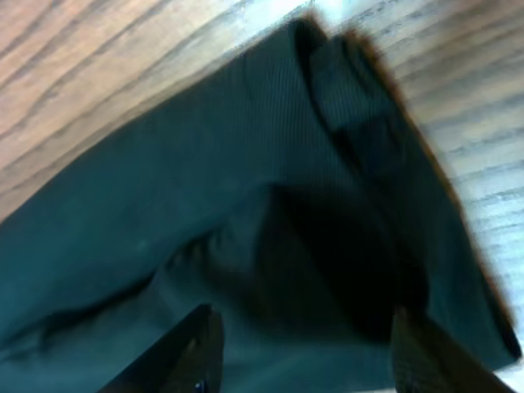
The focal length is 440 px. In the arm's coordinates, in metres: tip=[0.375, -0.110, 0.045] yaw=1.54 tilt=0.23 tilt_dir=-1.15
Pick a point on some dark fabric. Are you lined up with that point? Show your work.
Dark fabric: at (257, 204)
Spot straight below the gripper: (336, 208)
Offset right in the picture: about -0.025 m
Offset up in the picture: about -0.002 m
Picture right, in the arm's axes = (cos(yaw), sin(yaw)) = (cos(1.54), sin(1.54)) = (0.031, 1.000)
Picture up, in the arm's axes = (-sin(yaw), cos(yaw)) = (-1.000, 0.031)
Move = offset right * picture right + offset up * picture up = -0.025 * (0.031, 1.000) + (-0.002) * (-1.000, 0.031) = (0.001, -0.025) m
Target = tip + move = (0.375, -0.110) + (0.001, -0.025) = (0.376, -0.135) m
Distance to move = sqrt(0.001^2 + (-0.025)^2) = 0.025 m
Lined up (within 0.02 m)? 0.025 >= 0.02, so no
